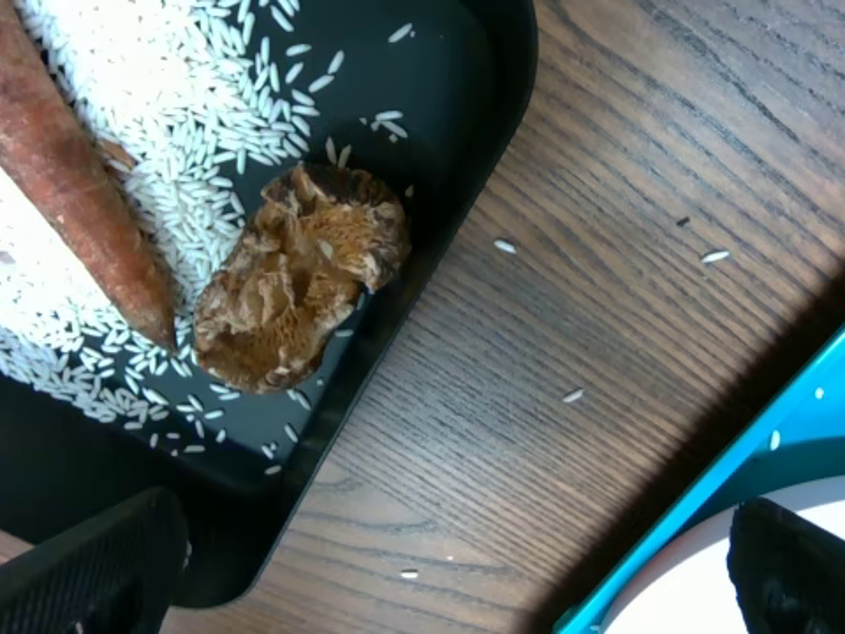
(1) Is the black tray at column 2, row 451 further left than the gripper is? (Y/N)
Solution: Y
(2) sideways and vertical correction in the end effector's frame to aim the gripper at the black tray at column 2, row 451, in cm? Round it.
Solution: left by 14cm, down by 4cm
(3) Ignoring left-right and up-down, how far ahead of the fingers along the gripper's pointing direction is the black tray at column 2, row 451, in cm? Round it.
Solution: 7cm
